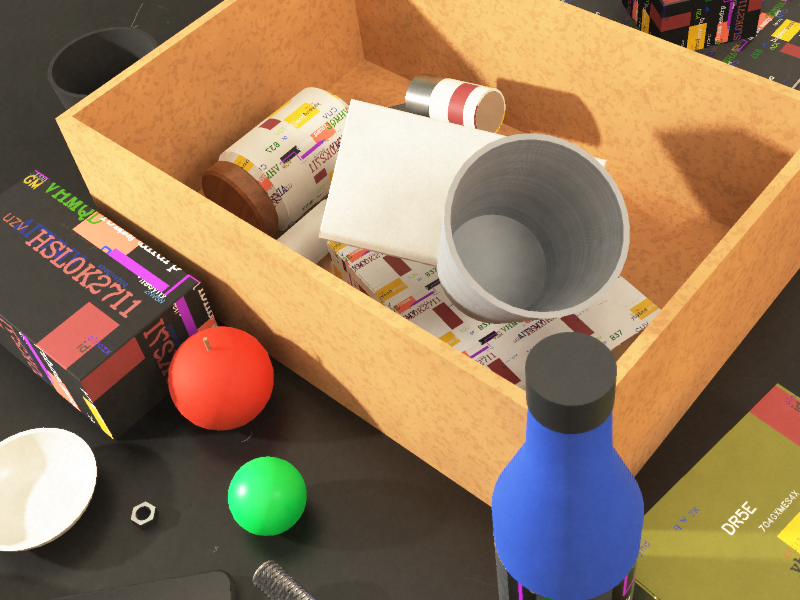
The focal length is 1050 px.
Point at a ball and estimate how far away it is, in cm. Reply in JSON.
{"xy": [267, 496], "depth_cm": 54.8}
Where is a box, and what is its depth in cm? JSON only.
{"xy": [91, 304], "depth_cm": 61.6}
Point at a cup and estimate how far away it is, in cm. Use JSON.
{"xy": [531, 231], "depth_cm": 56.4}
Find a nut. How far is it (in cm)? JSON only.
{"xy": [147, 521], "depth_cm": 58.3}
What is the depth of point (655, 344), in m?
0.489
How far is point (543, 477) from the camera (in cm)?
37.7
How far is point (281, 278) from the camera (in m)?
0.563
